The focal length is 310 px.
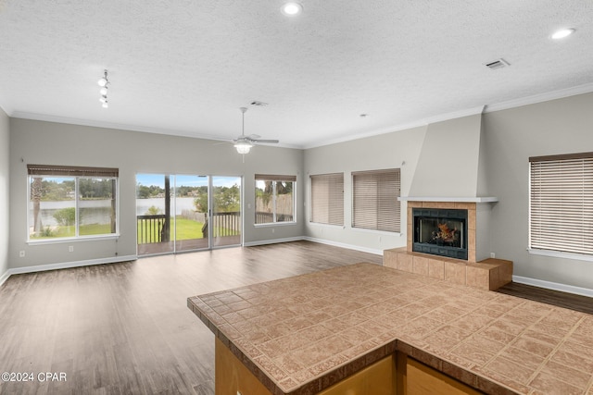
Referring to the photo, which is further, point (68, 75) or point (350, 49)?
point (68, 75)

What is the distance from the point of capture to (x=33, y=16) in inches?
102

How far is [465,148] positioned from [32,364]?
6.31 meters

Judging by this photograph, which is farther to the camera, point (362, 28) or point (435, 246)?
point (435, 246)

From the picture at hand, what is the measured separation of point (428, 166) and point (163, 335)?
5051mm

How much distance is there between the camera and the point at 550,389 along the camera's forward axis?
0.87m

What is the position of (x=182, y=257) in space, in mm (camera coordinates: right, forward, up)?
(-2654, 7109, -1397)

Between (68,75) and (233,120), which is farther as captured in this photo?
(233,120)

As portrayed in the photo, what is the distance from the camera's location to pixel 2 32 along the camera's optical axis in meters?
2.85

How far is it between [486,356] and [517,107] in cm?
526

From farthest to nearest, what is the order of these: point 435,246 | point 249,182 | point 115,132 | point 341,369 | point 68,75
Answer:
point 249,182, point 115,132, point 435,246, point 68,75, point 341,369

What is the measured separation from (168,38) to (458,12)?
103 inches

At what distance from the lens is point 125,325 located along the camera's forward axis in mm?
3521

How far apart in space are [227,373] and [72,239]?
6.32 meters

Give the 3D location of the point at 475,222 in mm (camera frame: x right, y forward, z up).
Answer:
(2860, 4891, -399)

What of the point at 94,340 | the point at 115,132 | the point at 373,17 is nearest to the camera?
the point at 373,17

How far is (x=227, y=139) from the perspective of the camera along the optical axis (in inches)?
319

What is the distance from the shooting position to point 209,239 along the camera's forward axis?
26.3ft

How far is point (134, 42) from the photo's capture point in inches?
119

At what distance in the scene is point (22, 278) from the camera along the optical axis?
17.6 ft

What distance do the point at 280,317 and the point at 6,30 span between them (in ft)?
11.8

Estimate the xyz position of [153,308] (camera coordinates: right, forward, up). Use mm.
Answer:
(-1888, 4043, -1466)

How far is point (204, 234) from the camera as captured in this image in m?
8.12
